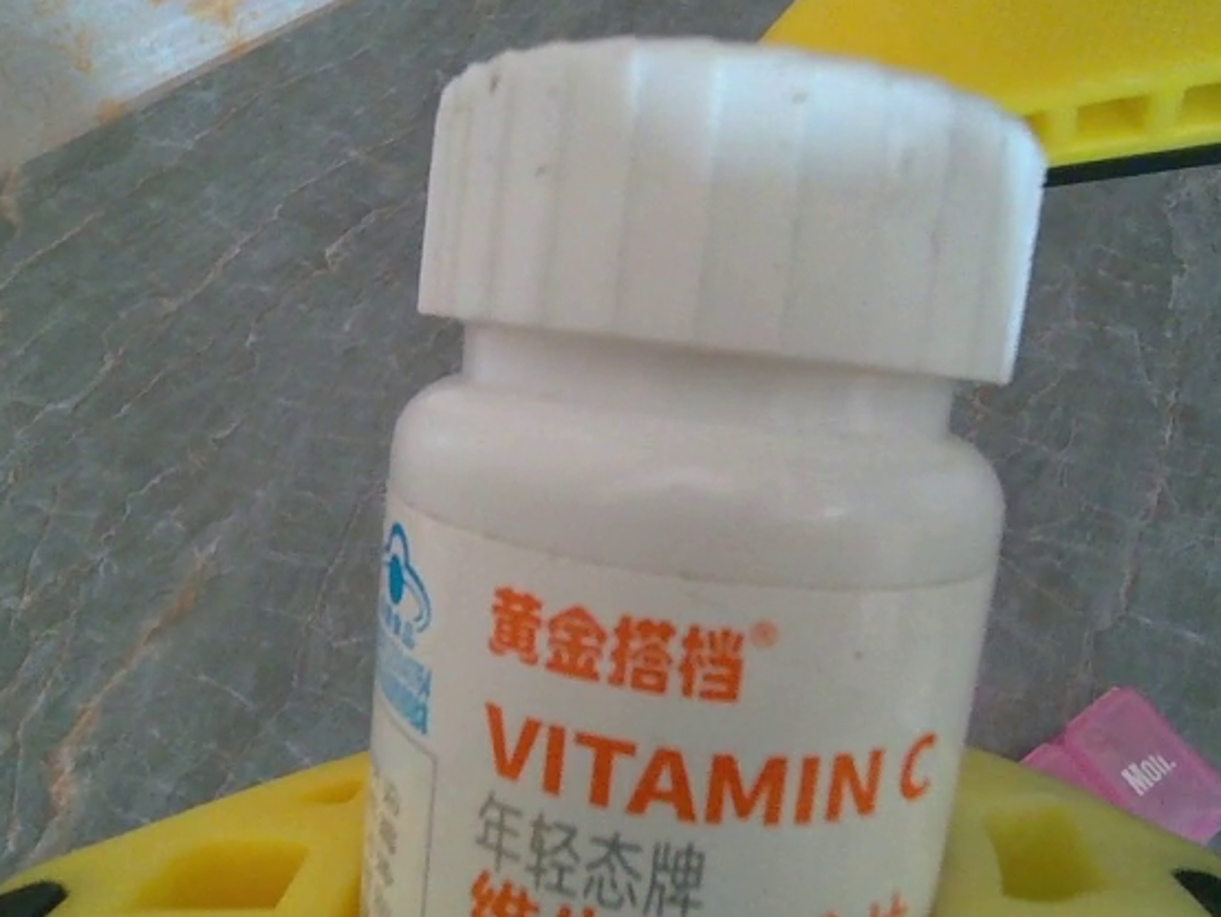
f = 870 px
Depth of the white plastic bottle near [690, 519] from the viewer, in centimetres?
4.9 centimetres
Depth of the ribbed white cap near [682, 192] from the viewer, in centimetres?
4.9 centimetres
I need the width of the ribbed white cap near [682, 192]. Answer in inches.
0.7 inches
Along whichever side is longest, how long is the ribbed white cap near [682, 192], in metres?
0.041 metres
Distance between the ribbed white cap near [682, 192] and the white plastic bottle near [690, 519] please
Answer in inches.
0.7 inches
